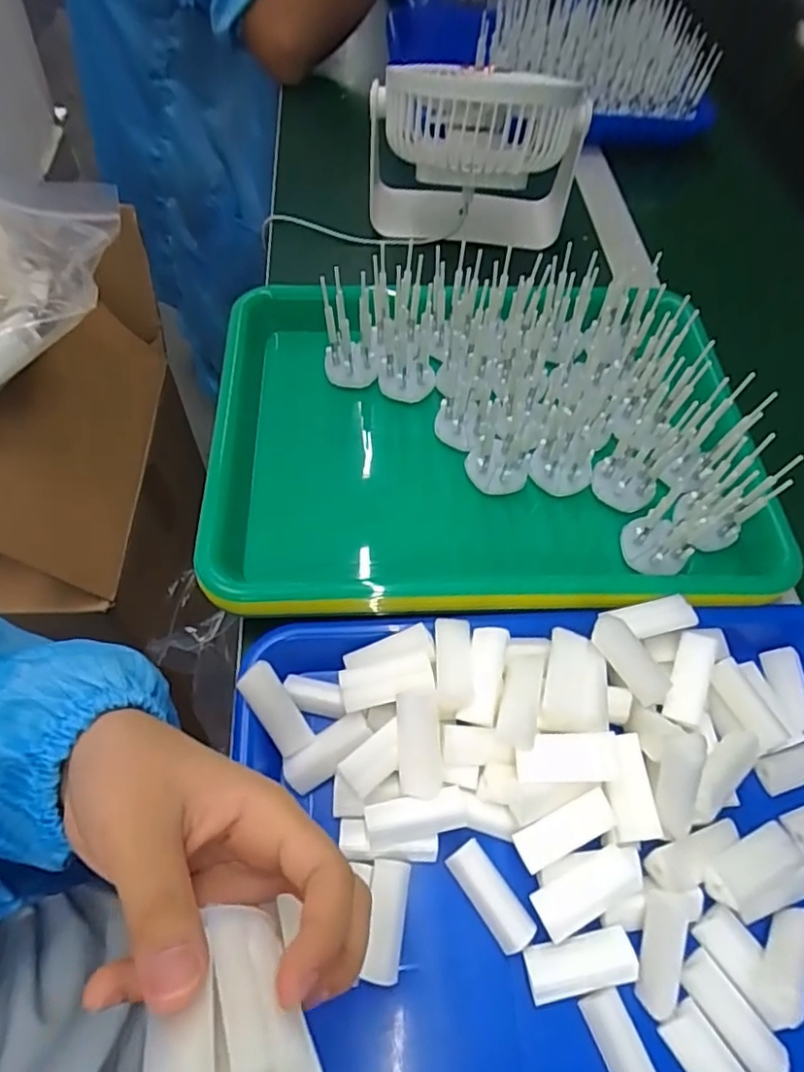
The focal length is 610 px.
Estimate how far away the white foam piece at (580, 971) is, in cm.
26.4
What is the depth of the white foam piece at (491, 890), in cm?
27.7
